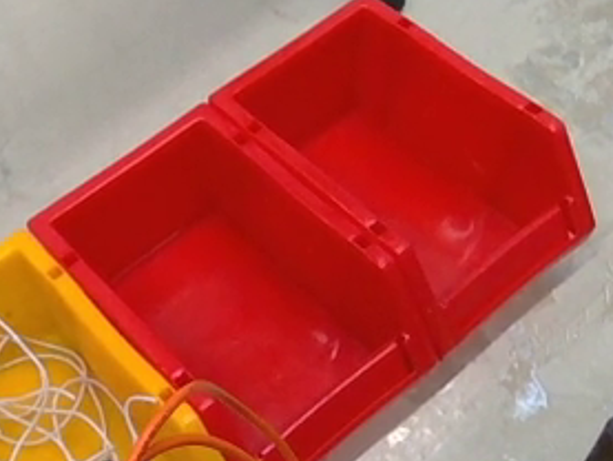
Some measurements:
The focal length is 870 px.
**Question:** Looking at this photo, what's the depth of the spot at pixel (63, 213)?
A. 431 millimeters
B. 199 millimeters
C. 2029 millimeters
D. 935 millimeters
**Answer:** A

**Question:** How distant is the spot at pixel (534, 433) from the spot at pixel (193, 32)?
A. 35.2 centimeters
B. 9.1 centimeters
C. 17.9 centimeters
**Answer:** A

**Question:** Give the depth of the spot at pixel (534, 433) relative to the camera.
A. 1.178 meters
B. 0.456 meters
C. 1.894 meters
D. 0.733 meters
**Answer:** B

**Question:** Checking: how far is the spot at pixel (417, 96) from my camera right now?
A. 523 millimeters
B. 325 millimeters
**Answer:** A

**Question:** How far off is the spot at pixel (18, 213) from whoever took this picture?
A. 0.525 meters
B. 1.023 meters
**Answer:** A

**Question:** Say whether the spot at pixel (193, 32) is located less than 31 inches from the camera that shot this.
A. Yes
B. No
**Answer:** A

